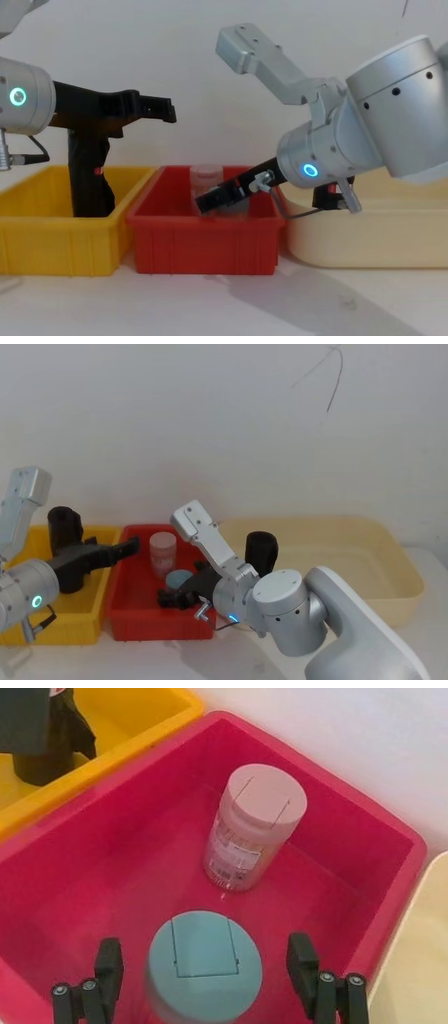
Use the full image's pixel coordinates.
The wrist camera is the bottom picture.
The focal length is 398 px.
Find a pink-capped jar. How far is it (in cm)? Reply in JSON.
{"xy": [254, 826], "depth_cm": 22.7}
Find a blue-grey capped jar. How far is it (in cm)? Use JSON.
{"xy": [201, 968], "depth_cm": 16.3}
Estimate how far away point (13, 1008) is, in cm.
15.6
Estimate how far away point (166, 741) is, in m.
0.265
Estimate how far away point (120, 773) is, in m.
0.239
